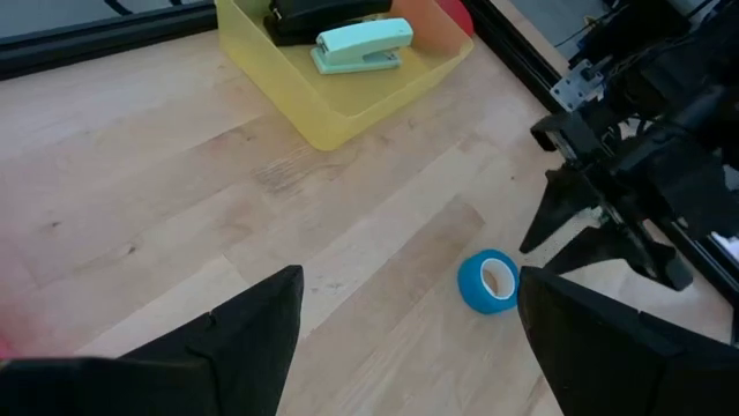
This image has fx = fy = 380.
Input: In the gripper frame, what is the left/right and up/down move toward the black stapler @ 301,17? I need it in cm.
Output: 8.8 to the left, then 11.6 up
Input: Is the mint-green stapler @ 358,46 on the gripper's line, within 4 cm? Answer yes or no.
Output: No
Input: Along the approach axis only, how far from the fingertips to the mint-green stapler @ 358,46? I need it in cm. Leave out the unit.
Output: 36.2
